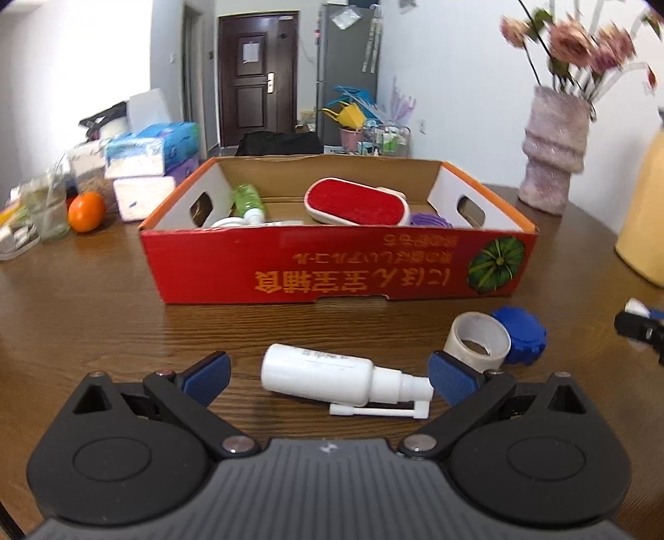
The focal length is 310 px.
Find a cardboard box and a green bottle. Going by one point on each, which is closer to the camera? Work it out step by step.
Cardboard box: pixel (310, 261), depth ≈ 22.2 cm
Green bottle: pixel (250, 207), depth ≈ 34.4 cm
Compare the depths: 22.2 < 34.4
Closer: cardboard box
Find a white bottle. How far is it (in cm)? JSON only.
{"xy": [328, 377], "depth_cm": 16.0}
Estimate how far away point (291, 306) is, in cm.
24.5
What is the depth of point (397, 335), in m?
0.223
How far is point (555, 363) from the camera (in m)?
0.194
